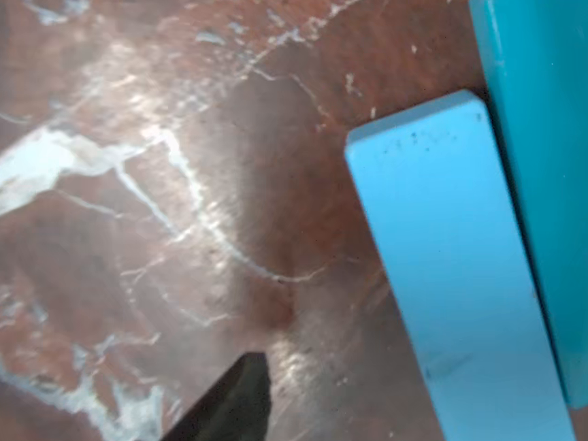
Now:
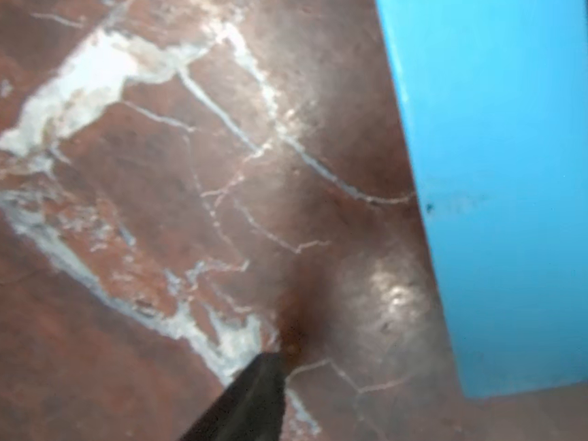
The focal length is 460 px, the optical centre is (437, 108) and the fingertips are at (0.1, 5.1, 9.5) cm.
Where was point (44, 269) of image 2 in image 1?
out of view
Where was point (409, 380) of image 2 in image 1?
[300, 439]
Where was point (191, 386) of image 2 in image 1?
out of view
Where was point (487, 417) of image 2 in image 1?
out of view
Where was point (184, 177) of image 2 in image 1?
[105, 258]
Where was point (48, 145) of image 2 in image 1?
out of view
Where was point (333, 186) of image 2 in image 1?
[245, 266]
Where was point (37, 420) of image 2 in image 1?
out of view
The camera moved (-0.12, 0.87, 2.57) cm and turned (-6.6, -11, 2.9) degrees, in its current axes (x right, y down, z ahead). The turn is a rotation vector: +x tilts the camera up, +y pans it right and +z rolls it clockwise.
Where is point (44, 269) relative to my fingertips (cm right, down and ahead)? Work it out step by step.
In image 1: out of view, so can't triangulate
Depth by eye ≈ 9.5 cm
Right of the camera ≈ -8.2 cm
Down from the camera ≈ 3.1 cm
Offset = (right, down, depth) − fingertips = (-8.2, 3.1, 9.5) − (0.1, 5.1, 9.5) = (-8.3, -2.0, 0.0) cm
If I closed now, would that point be between the fingertips? no
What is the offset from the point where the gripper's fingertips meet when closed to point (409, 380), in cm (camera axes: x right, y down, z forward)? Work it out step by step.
In image 1: (300, 439)
Lens distortion: small, but non-square pixels can throw off triangulation
Depth by eye ≈ 10.0 cm
Right of the camera ≈ -0.6 cm
Down from the camera ≈ 5.5 cm
Offset = (right, down, depth) − fingertips = (-0.6, 5.5, 10.0) − (0.1, 5.1, 9.5) = (-0.7, 0.4, 0.5) cm
If I closed now, would that point be between the fingertips? yes
